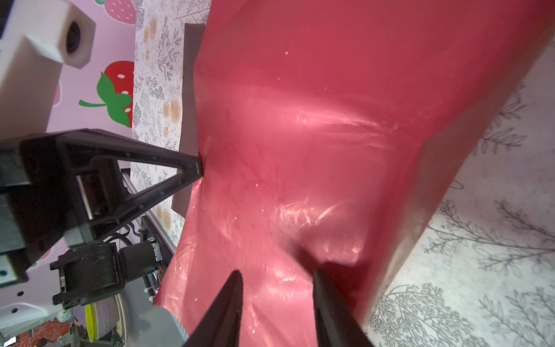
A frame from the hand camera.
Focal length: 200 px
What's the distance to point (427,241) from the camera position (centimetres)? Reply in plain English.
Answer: Along the camera's viewing axis, point (427,241) is 13.2cm out.
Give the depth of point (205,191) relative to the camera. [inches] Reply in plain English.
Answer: Measured from the camera, point (205,191) is 6.3in away.
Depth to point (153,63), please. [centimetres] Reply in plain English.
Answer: In camera coordinates, point (153,63) has a depth of 40.9cm.
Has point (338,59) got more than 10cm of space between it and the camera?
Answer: No.
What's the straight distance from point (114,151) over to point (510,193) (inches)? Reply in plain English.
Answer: Between point (114,151) and point (510,193), the distance is 9.0in.
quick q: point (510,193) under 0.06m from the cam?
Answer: No.
